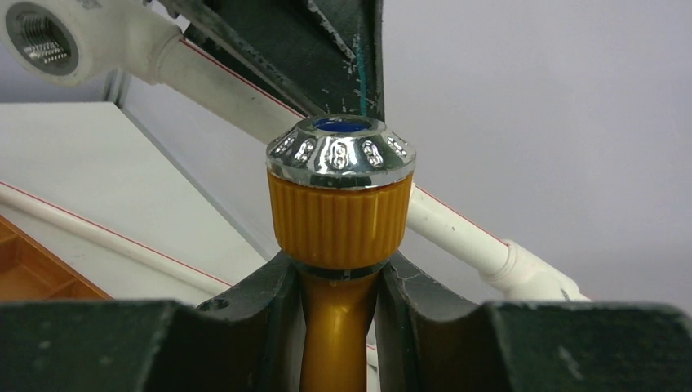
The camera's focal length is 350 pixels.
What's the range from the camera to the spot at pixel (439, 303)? about 7 centimeters
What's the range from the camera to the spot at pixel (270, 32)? about 10 centimeters
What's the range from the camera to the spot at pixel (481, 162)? about 48 centimeters
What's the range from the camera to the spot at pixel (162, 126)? about 73 centimeters
